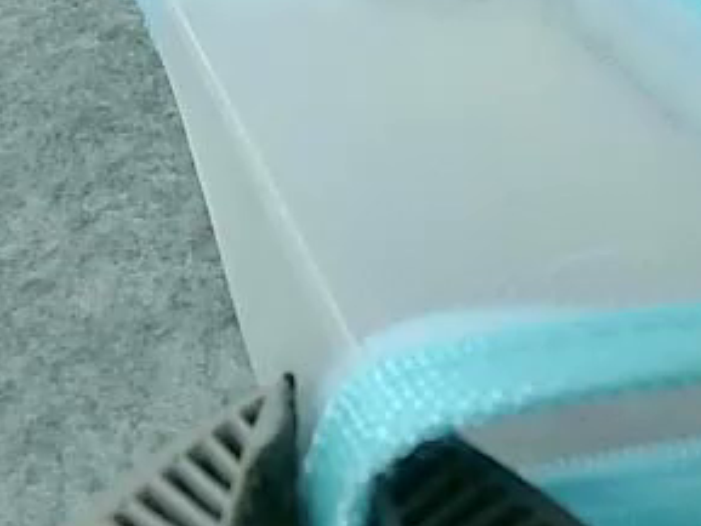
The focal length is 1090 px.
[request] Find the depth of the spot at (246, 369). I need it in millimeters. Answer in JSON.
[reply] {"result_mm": 232}
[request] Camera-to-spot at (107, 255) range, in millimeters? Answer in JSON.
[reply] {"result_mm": 255}
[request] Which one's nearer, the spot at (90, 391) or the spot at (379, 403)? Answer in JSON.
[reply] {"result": "spot at (379, 403)"}
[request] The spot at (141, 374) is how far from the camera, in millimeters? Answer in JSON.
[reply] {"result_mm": 235}
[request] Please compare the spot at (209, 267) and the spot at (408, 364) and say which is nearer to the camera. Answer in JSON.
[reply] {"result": "spot at (408, 364)"}
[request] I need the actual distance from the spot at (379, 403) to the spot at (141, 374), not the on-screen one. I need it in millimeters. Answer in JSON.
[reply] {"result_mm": 136}
